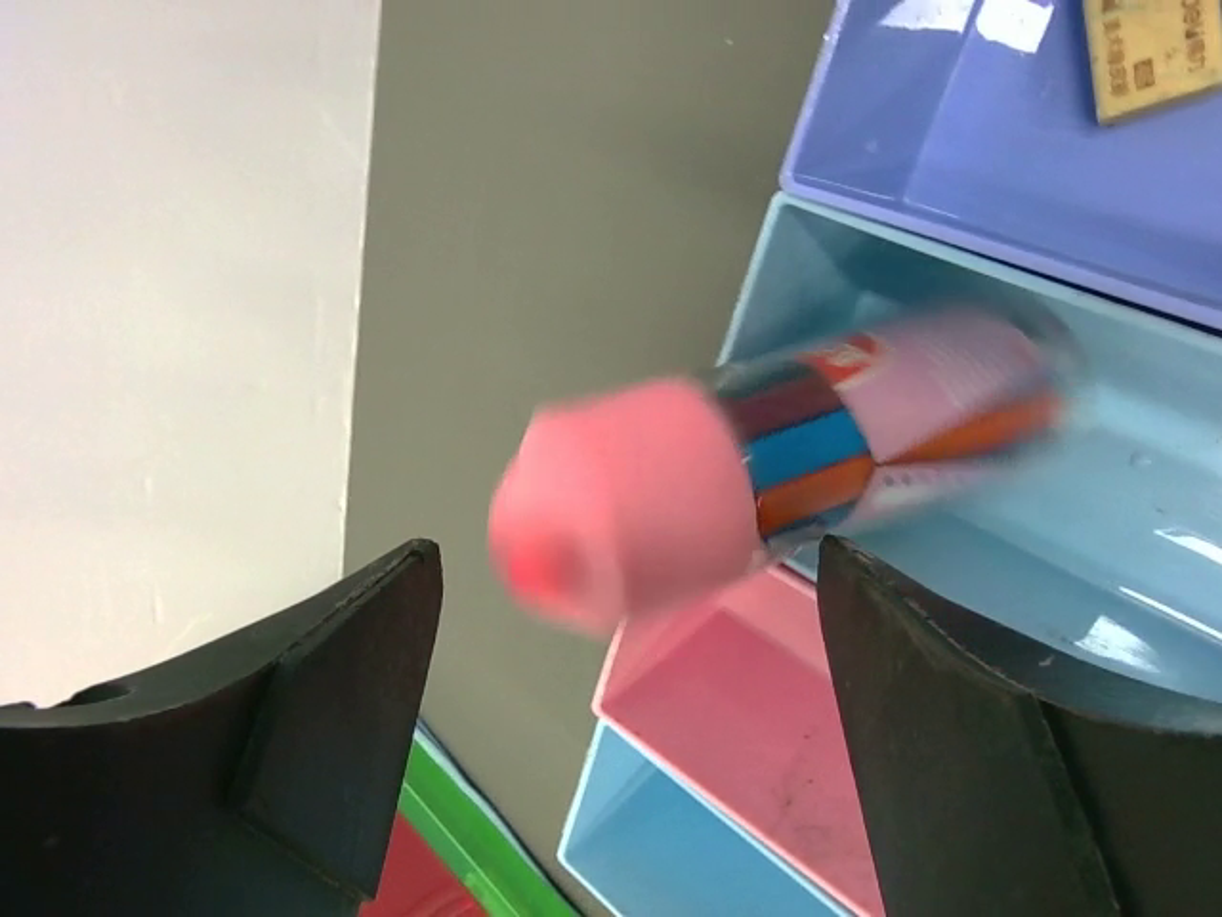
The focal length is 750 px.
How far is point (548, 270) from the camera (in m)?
0.283
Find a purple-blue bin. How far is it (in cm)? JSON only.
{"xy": [948, 128], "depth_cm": 18.7}
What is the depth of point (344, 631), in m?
0.101
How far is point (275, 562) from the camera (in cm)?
39.8
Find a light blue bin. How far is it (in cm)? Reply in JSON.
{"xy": [646, 845], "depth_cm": 26.1}
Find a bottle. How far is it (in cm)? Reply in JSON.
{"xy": [646, 495], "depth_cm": 12.5}
